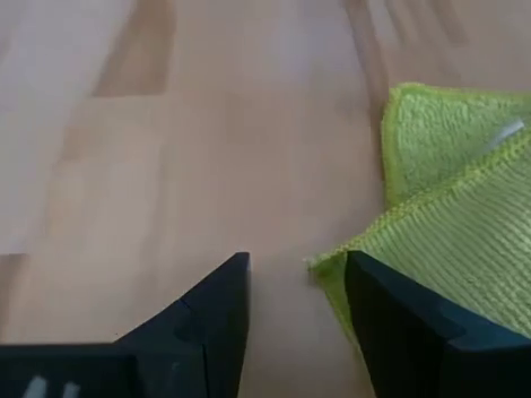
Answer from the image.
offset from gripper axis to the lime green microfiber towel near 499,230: right: 6.1 cm / up: 1.0 cm
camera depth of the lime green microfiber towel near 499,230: 11.1 cm
